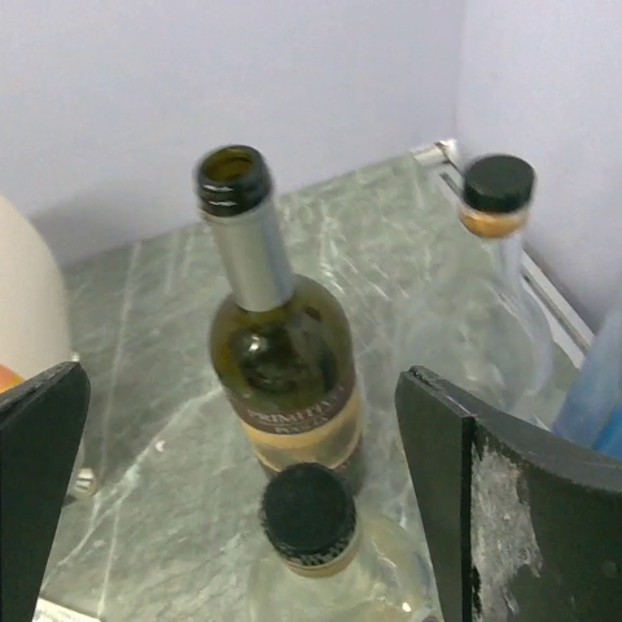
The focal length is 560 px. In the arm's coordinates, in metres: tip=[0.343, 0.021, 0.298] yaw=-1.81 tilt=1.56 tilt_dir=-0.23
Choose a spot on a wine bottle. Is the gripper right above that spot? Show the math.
Wine bottle: at (281, 333)
Spot straight below the gripper: (335, 611)
Offset right in the picture ≈ -0.002 m
Offset up in the picture ≈ 0.076 m
Picture right, in the arm's axes = (cos(yaw), sin(yaw)) = (cos(-1.81), sin(-1.81)) = (-0.237, -0.972)
Picture up, in the arm's axes = (-sin(yaw), cos(yaw)) = (0.972, -0.237)
Move = offset right · picture right + offset up · picture up = -0.002 · (-0.237, -0.972) + 0.076 · (0.972, -0.237) = (0.074, -0.016) m
New position = tip + move = (0.343, 0.021) + (0.074, -0.016) = (0.417, 0.005) m
Distance to move = √(0.074² + (-0.016)²) = 0.076 m
Lined up (within 0.02 m)? 0.076 ≥ 0.02, so no
